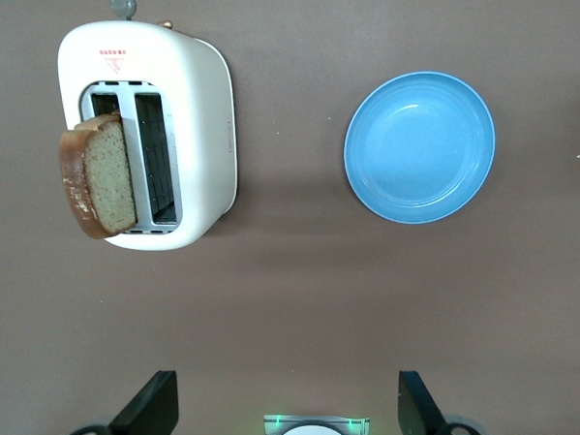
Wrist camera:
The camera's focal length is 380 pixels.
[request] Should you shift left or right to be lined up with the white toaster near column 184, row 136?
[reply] Left.
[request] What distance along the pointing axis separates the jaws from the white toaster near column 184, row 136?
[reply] 0.207 metres.
